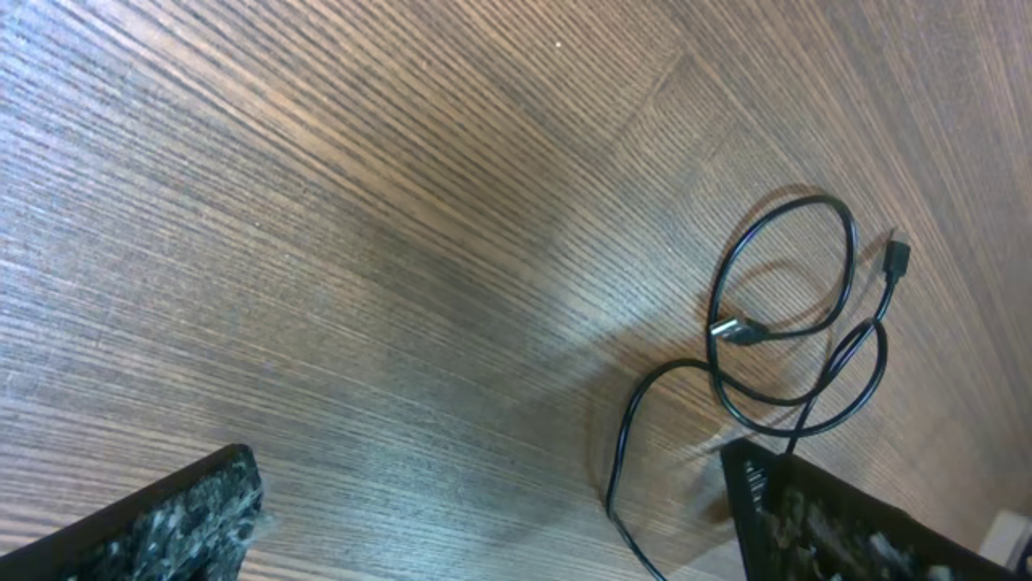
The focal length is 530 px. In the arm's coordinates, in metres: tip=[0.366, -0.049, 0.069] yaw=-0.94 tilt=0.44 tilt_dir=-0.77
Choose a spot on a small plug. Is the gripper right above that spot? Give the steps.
Small plug: pixel (897, 249)
Going straight down, the gripper lands at: (404, 307)
Offset right in the picture ≈ 0.253 m
Offset up in the picture ≈ -0.010 m (as if seen from straight overhead; perspective puts the point's pixel above the landing spot)
Picture right, in the arm's axes = (cos(yaw), sin(yaw)) = (cos(-0.94), sin(-0.94)) = (0.590, -0.808)
Picture up, in the arm's axes = (-sin(yaw), cos(yaw)) = (0.808, 0.590)
Move = offset right * picture right + offset up * picture up = 0.253 * (0.590, -0.808) + (-0.010) * (0.808, 0.590) = (0.141, -0.210) m
Target = tip + move = (0.366, -0.049) + (0.141, -0.210) = (0.507, -0.259) m
Distance to move = sqrt(0.141^2 + (-0.210)^2) = 0.253 m
Lined up (within 0.02 m)? 0.253 >= 0.02, so no
